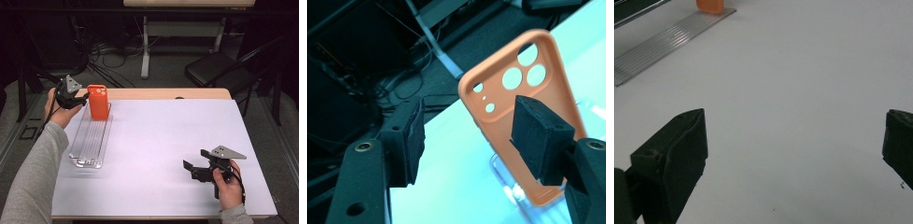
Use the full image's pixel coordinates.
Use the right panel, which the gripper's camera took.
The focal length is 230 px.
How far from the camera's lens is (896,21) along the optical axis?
29.1 centimetres

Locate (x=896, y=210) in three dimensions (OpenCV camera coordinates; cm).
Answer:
(8.7, 6.5, 14.4)

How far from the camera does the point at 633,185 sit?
6.5 cm

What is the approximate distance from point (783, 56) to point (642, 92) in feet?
0.631

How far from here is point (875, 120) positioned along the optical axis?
0.637 ft

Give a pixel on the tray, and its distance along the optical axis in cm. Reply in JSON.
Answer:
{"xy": [643, 40], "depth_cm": 42.4}

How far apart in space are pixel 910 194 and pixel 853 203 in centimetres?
3.9

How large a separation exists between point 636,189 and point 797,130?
0.514 ft

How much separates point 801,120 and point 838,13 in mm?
220

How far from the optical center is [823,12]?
1.165 ft

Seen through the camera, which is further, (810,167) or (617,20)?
(617,20)

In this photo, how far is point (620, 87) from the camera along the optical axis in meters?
0.330

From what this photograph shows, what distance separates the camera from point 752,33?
35.5 cm

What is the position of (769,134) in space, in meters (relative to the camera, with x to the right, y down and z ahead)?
(0.006, 0.020, 0.212)

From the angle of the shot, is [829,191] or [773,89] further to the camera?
[773,89]

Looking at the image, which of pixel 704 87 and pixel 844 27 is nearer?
pixel 704 87

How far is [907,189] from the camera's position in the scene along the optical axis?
151 millimetres

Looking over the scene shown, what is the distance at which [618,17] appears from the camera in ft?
1.131
